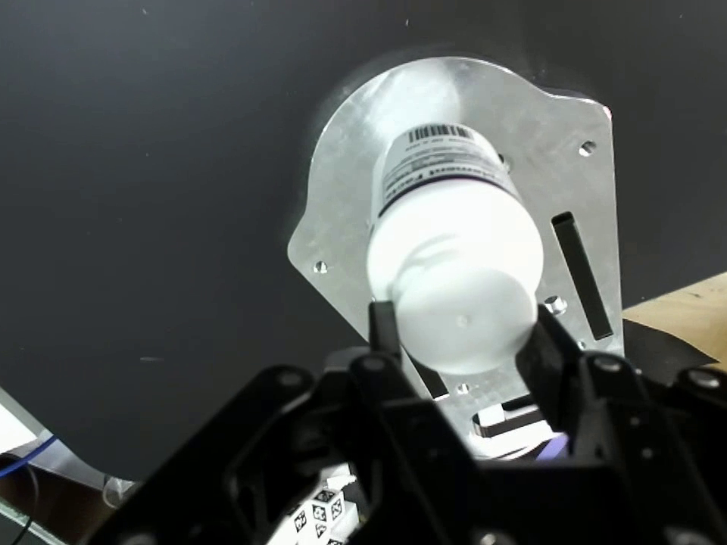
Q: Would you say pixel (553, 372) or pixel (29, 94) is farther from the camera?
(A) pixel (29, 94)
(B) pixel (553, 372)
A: A
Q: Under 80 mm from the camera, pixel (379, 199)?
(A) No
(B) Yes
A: A
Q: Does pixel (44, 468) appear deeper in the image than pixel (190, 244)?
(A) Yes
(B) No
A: A
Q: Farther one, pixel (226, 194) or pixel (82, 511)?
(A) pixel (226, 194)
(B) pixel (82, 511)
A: B
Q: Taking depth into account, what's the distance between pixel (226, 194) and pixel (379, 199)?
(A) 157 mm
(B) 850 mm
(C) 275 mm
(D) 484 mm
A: A
